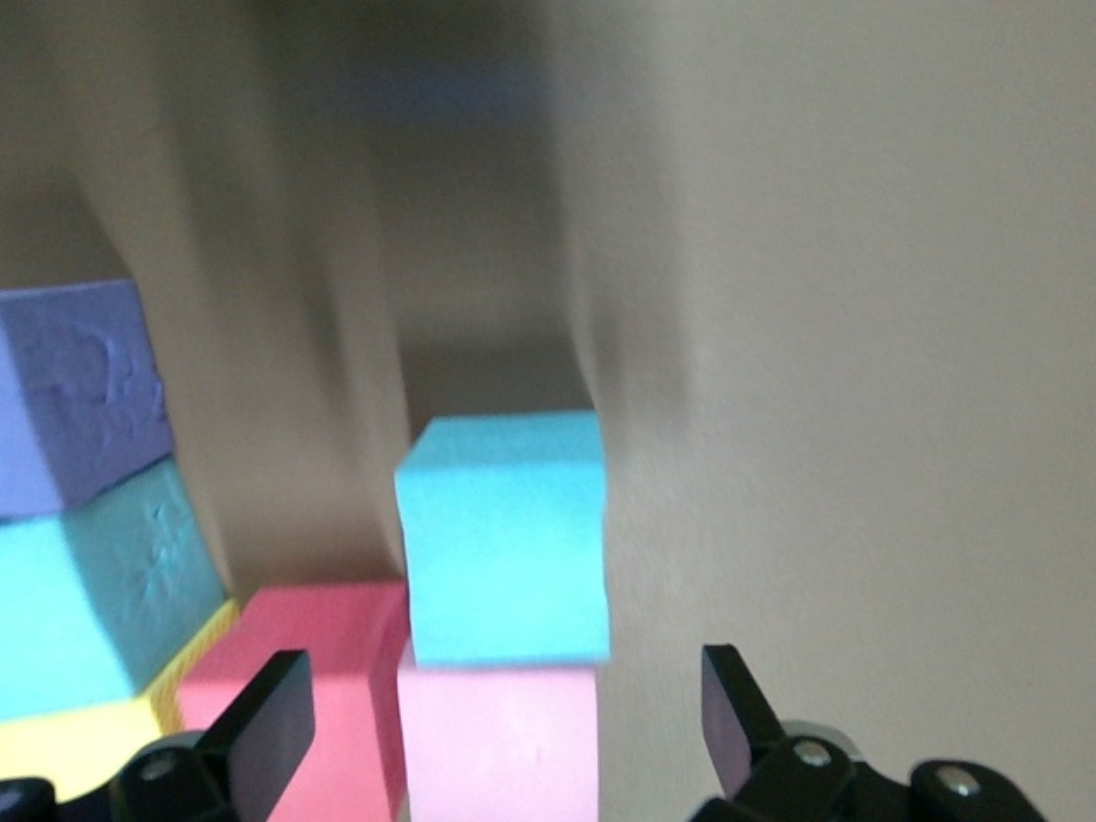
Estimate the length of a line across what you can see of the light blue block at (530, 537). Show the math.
True size ≈ 5.5 cm
Edges: (405, 543), (602, 535)
Size in the image = √((602 - 405)² + (543 - 535)²) = 197 px
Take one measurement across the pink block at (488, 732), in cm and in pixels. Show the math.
True size ≈ 5.8 cm
Edges: (405, 732), (596, 732)
Size in the image = 596 - 405 = 191 px
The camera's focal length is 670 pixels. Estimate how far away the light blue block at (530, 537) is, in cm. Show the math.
Depth = focal length · true size / size in the image = 670 · 5.5 / 197 = 18.7 cm
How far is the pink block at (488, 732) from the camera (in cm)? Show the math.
Depth = focal length · true size / size in the image = 670 · 5.8 / 191 = 20.3 cm
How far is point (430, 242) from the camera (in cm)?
22.1
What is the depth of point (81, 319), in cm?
20.1
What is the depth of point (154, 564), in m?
0.220
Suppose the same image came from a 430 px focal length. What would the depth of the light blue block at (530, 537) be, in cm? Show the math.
Depth = focal length · true size / size in the image = 430 · 5.5 / 197 = 12.0 cm
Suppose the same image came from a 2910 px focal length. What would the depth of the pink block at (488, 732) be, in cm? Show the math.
Depth = focal length · true size / size in the image = 2910 · 5.8 / 191 = 88.4 cm
